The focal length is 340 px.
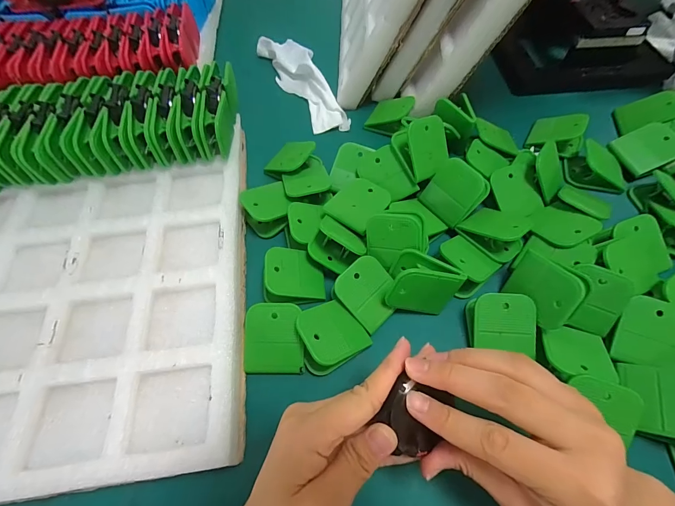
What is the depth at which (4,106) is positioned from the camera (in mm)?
334

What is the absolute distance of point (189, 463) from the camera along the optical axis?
0.22 m

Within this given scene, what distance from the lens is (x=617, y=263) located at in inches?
10.73

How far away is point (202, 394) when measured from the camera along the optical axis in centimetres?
23.9

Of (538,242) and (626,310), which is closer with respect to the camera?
(626,310)

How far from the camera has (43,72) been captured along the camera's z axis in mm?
372

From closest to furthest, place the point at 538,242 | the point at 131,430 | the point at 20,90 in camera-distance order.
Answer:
the point at 131,430 < the point at 538,242 < the point at 20,90

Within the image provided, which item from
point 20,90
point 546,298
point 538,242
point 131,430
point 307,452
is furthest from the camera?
point 20,90

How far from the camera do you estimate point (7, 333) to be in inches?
10.50

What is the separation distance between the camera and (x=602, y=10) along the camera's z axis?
415 millimetres

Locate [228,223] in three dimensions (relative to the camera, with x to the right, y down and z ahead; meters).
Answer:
(-0.101, -0.027, 0.312)

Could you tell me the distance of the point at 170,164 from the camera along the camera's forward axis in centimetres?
34.9

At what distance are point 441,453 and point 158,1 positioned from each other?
1.922ft

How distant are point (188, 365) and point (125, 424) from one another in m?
0.05

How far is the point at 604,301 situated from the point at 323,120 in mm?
343

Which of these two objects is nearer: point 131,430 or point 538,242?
point 131,430

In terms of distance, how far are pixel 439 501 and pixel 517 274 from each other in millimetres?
182

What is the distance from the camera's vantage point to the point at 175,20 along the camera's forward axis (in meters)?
0.41

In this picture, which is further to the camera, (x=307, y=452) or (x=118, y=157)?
(x=118, y=157)

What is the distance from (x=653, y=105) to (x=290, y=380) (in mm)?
492

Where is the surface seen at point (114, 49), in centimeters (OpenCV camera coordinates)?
(-25.8, -23.5, 38.9)

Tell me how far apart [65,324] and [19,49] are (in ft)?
1.11

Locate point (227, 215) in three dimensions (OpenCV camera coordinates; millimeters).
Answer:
(-103, -36, 317)
